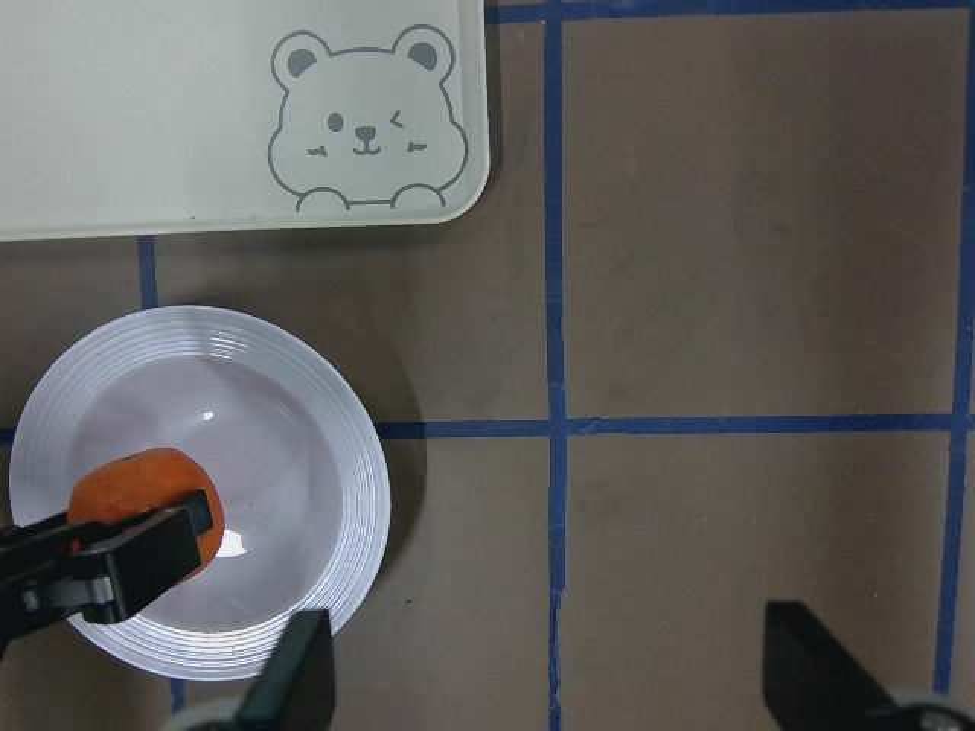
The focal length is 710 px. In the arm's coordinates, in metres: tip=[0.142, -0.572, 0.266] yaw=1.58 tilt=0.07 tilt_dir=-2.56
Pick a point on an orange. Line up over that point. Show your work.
Orange: pixel (137, 483)
Where the gripper would land: (528, 437)
Offset right in the picture ≈ -0.191 m
Offset up in the picture ≈ -0.006 m
Picture right, in the arm's axes = (cos(yaw), sin(yaw)) = (cos(1.58), sin(1.58)) = (-0.009, 1.000)
Picture up, in the arm's axes = (-sin(yaw), cos(yaw)) = (-1.000, -0.009)
Move = offset right × picture right + offset up × picture up = -0.191 × (-0.009, 1.000) + (-0.006) × (-1.000, -0.009) = (0.008, -0.191) m
Target = tip + move = (0.142, -0.572) + (0.008, -0.191) = (0.150, -0.763) m
Distance to move = √(0.008² + (-0.191)²) = 0.191 m
Lined up before the move (within 0.02 m)? 0.191 ≥ 0.02, so no
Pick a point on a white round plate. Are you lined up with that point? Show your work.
White round plate: pixel (215, 384)
Where the gripper would land: (528, 437)
Offset right in the picture ≈ -0.183 m
Offset up in the picture ≈ 0.037 m
Picture right, in the arm's axes = (cos(yaw), sin(yaw)) = (cos(1.58), sin(1.58)) = (-0.009, 1.000)
Picture up, in the arm's axes = (-sin(yaw), cos(yaw)) = (-1.000, -0.009)
Move = offset right × picture right + offset up × picture up = -0.183 × (-0.009, 1.000) + 0.037 × (-1.000, -0.009) = (-0.035, -0.183) m
Target = tip + move = (0.142, -0.572) + (-0.035, -0.183) = (0.107, -0.755) m
Distance to move = √((-0.035)² + (-0.183)²) = 0.186 m
Lined up (within 0.02 m)? 0.186 ≥ 0.02, so no
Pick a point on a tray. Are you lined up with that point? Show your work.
Tray: pixel (174, 114)
Where the gripper would land: (528, 437)
Offset right in the picture ≈ -0.201 m
Offset up in the picture ≈ 0.194 m
Picture right, in the arm's axes = (cos(yaw), sin(yaw)) = (cos(1.58), sin(1.58)) = (-0.009, 1.000)
Picture up, in the arm's axes = (-sin(yaw), cos(yaw)) = (-1.000, -0.009)
Move = offset right × picture right + offset up × picture up = -0.201 × (-0.009, 1.000) + 0.194 × (-1.000, -0.009) = (-0.192, -0.203) m
Target = tip + move = (0.142, -0.572) + (-0.192, -0.203) = (-0.050, -0.775) m
Distance to move = √((-0.192)² + (-0.203)²) = 0.279 m
Lined up (within 0.02 m)? 0.279 ≥ 0.02, so no
